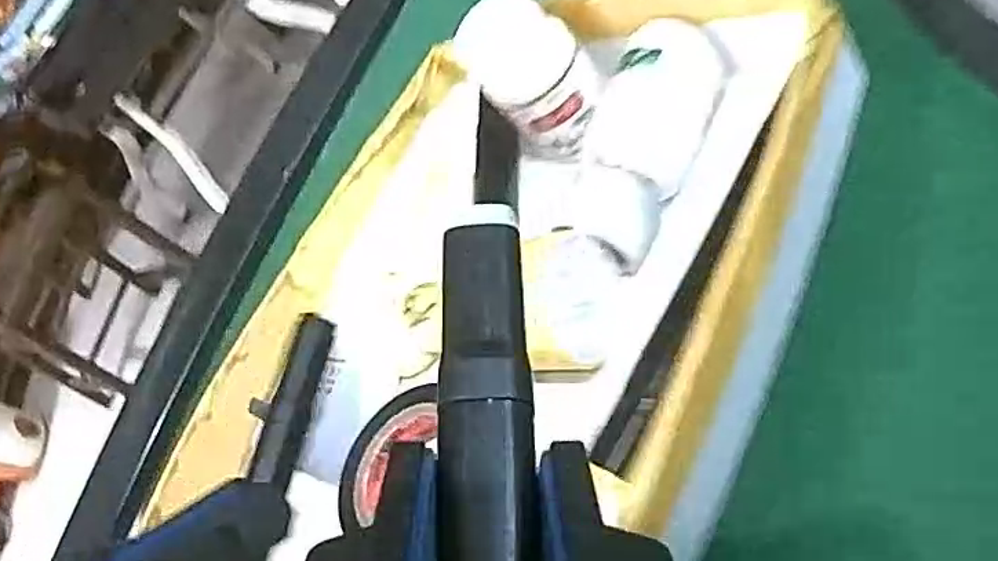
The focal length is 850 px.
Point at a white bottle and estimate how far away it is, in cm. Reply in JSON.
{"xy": [518, 55], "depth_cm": 27.9}
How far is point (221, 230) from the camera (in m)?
0.46
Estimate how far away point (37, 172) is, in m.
2.08
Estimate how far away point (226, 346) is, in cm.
39.6
